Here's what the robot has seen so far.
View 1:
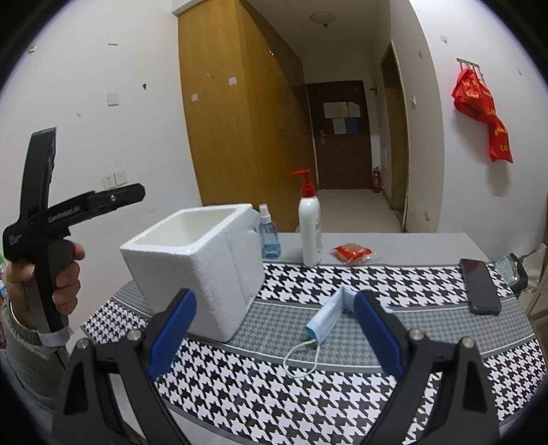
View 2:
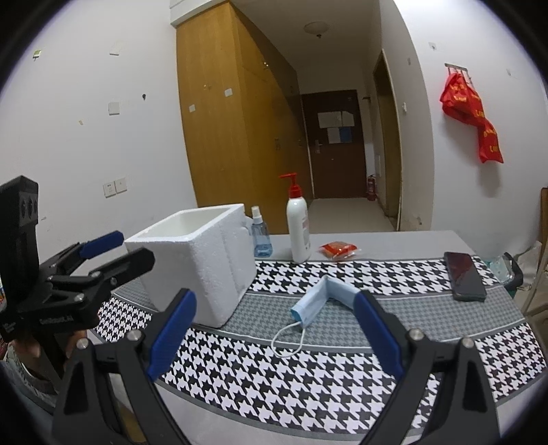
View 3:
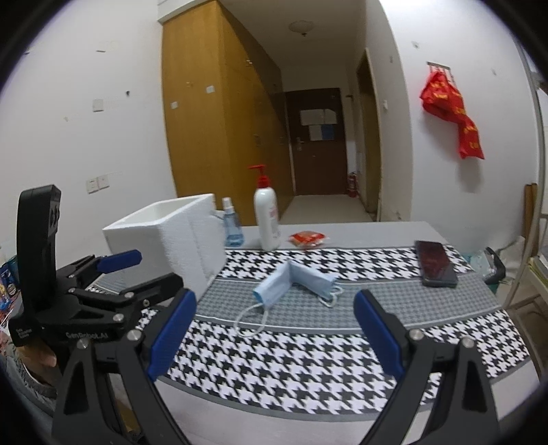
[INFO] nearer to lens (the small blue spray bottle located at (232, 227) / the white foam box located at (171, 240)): the white foam box
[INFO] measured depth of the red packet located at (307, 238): 19.2 inches
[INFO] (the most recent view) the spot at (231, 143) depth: 58.1 inches
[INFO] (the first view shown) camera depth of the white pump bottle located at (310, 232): 16.0 inches
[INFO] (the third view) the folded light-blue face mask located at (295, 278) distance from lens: 14.0 inches
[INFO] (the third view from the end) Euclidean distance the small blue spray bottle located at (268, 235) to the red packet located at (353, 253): 7.6 inches
